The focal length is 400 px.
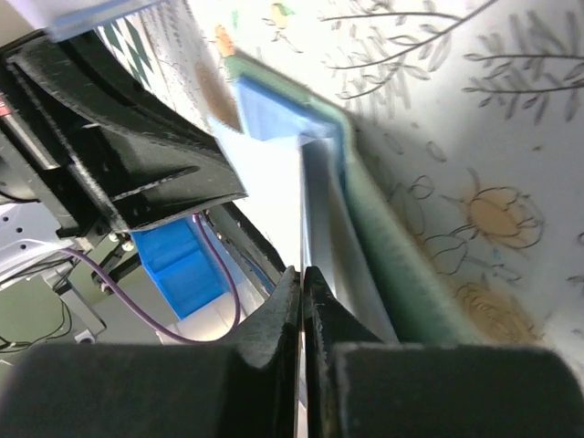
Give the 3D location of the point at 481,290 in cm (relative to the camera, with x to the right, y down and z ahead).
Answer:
(5.3, 2.0, 10.8)

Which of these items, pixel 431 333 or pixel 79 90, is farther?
pixel 79 90

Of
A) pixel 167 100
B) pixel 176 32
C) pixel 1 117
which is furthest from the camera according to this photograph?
pixel 167 100

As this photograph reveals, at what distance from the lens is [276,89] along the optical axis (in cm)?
15.3

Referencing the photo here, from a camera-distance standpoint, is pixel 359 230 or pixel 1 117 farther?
pixel 1 117

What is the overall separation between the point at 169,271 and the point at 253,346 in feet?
2.553

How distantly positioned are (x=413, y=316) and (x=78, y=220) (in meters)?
0.174

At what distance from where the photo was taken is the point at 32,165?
0.189m

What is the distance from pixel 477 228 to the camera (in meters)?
0.097

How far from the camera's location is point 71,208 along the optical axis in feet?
0.678

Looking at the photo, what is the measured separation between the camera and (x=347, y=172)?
13.1 cm

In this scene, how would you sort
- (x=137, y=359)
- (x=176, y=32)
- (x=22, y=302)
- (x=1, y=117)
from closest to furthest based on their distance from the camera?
(x=137, y=359) → (x=1, y=117) → (x=176, y=32) → (x=22, y=302)

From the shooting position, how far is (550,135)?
69mm

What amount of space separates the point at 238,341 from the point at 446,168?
0.209 feet

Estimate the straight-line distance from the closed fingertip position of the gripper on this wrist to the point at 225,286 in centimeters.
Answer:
71.0

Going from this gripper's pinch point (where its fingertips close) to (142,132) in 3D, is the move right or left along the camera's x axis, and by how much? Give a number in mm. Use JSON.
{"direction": "left", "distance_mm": 76}

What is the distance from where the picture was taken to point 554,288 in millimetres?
86

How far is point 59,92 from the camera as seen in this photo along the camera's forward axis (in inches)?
6.86

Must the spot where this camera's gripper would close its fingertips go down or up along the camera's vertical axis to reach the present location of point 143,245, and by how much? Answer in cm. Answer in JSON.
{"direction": "down", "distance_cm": 3.5}

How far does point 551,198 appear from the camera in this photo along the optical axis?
0.075 metres

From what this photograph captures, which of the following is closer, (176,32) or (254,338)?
(254,338)

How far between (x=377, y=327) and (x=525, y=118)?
0.264ft

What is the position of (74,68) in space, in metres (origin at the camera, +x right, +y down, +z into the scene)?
(-0.100, -0.069, 0.184)

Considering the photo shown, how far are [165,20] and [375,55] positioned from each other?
0.185 m

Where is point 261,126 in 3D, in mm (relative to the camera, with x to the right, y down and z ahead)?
(-13, -39, 166)

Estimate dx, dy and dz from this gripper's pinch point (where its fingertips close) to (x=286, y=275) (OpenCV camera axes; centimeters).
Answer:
(-0.6, -0.2, -1.9)

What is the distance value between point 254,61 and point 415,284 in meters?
0.106
